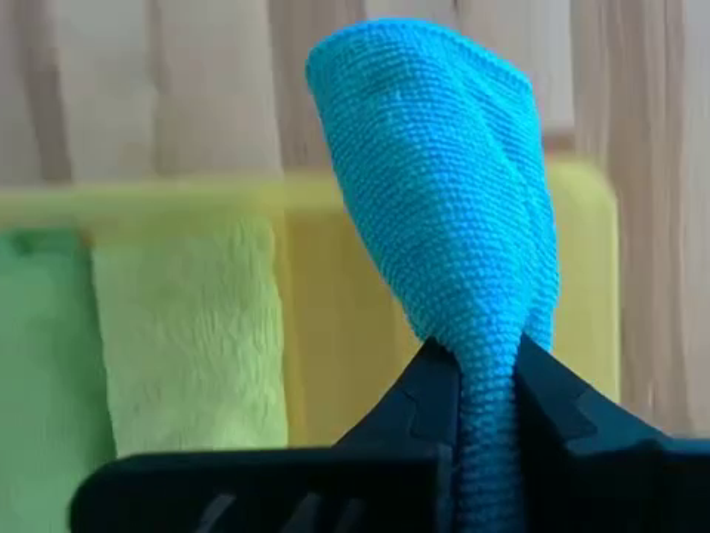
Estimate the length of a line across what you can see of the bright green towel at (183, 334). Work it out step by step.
True size ≈ 7.0 cm
Opposite edges: (104, 339), (280, 329)
Size in pixels = sqrt((280 - 104)^2 + (339 - 329)^2) = 176 px
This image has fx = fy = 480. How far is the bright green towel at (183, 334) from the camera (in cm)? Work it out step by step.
Depth = focal length * true size / size in pixels = 480 * 7.0 / 176 = 19.1 cm
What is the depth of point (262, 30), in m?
0.20
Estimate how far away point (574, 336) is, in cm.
21.9
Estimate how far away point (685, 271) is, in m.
0.22
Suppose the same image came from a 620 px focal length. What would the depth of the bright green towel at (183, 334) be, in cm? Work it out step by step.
Depth = focal length * true size / size in pixels = 620 * 7.0 / 176 = 24.7 cm
